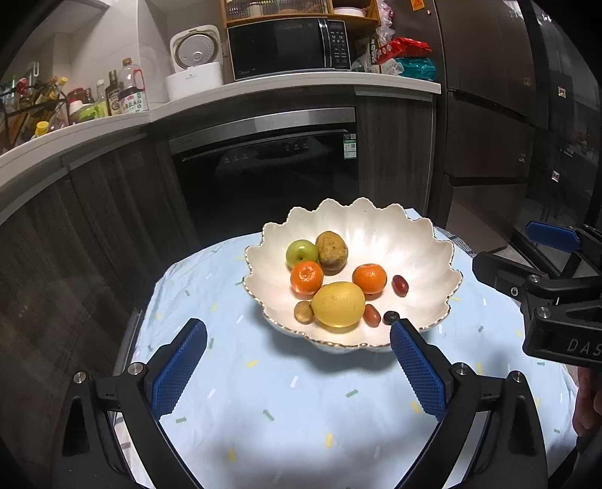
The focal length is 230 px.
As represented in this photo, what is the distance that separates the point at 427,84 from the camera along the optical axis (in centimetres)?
53.2

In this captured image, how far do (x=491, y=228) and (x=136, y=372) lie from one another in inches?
52.42

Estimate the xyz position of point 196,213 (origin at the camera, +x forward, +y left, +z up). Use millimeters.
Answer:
(732, 349, 145)

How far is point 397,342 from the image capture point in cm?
10.0

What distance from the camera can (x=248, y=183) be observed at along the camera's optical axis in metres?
0.708

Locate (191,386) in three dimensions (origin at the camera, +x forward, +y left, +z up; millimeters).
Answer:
(221, 127, -156)

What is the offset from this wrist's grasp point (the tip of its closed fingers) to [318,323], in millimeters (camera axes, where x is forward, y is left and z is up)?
(145, -26, -49)

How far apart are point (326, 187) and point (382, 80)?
1.379 feet

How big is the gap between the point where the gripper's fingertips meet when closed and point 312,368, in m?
0.143

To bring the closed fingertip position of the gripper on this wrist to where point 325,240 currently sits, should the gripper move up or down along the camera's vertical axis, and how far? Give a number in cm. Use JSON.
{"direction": "up", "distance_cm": 5.8}

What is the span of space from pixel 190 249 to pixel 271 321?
0.683 meters

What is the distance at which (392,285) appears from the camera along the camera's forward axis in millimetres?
313

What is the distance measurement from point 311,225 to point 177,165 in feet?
1.693

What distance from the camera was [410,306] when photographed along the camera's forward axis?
274 mm

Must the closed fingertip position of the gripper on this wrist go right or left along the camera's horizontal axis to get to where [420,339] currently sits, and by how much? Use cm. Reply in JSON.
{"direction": "right", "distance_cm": 5.3}

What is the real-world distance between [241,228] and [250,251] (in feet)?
1.694

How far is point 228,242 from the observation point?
0.458 meters

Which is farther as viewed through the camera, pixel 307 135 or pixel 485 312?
pixel 307 135

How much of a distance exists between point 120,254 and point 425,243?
57.0 centimetres

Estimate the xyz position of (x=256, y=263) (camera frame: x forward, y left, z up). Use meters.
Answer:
(0.314, 0.057, -0.011)

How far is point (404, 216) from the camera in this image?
354 millimetres

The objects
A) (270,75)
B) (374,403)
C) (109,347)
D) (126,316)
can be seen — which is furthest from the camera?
(270,75)

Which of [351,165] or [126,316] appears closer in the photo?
[126,316]

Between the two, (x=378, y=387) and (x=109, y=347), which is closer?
(x=378, y=387)

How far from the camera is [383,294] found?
0.992ft

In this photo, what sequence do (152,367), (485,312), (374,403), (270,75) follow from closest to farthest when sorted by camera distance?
(152,367), (374,403), (485,312), (270,75)

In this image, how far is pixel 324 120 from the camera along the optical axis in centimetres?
62.1
